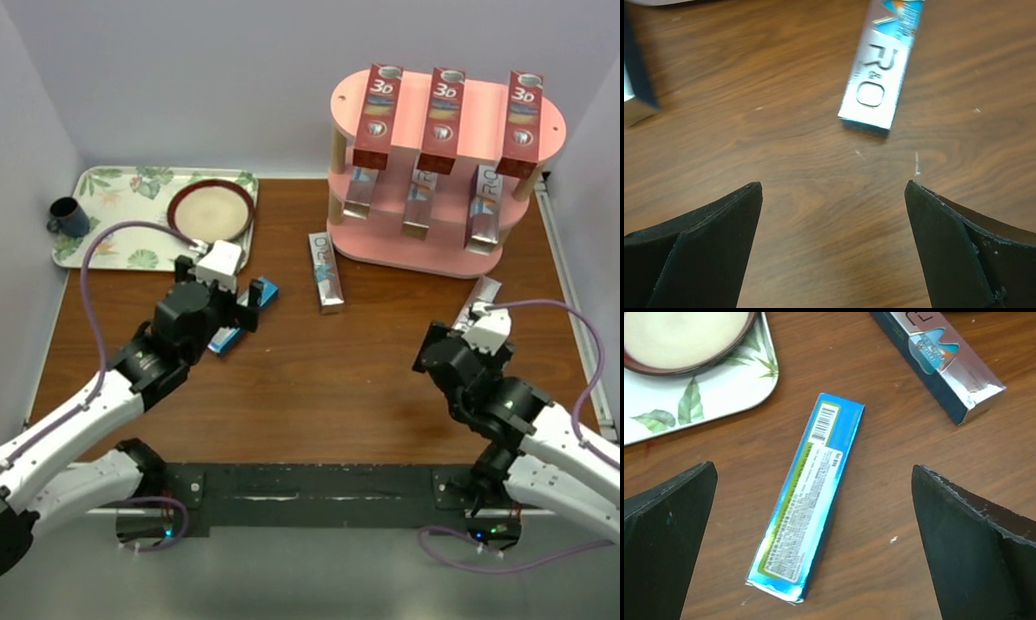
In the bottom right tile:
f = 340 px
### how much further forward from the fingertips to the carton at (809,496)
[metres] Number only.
0.068

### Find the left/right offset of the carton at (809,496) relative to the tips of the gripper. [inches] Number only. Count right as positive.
-0.4

